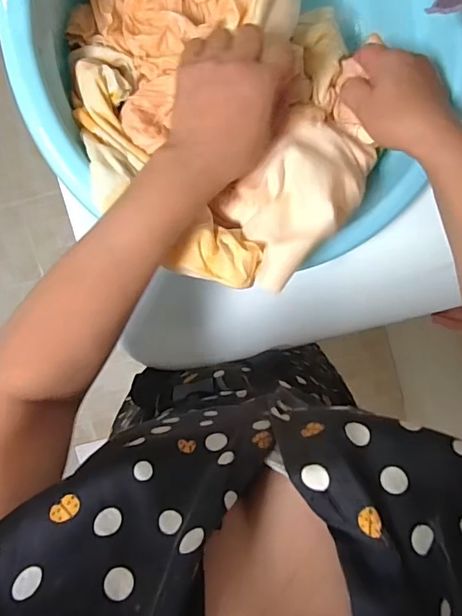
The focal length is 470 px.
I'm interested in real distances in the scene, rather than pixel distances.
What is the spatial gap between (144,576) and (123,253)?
0.19 m

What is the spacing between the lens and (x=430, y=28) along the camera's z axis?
0.42 m

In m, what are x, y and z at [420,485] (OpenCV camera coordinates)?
(0.086, 0.081, 0.224)

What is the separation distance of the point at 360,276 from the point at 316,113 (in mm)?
201

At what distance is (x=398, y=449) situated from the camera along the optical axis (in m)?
0.23

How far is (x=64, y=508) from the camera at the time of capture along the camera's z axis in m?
0.21

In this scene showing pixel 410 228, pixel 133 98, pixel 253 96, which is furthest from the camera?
pixel 410 228

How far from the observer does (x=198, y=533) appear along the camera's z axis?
20.2 centimetres

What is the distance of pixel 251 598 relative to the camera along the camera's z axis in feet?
0.68

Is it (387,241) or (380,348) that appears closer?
(387,241)

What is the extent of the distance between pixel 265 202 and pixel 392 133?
11.7 centimetres

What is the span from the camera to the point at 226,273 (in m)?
0.36

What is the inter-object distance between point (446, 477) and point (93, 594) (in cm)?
16.2

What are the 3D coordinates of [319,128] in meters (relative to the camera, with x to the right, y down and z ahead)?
(0.073, -0.149, 0.383)

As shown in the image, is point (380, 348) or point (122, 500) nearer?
point (122, 500)

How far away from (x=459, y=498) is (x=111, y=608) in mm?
156

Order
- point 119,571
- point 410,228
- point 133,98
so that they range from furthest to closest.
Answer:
point 410,228 > point 133,98 > point 119,571

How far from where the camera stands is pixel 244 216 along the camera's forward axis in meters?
0.39

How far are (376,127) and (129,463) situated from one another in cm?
31.8

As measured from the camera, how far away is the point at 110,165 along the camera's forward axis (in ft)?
1.14

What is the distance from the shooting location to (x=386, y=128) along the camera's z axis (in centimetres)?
37.3

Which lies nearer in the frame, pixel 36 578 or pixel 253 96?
pixel 36 578

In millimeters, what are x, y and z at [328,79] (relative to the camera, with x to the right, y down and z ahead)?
(85, -201, 403)
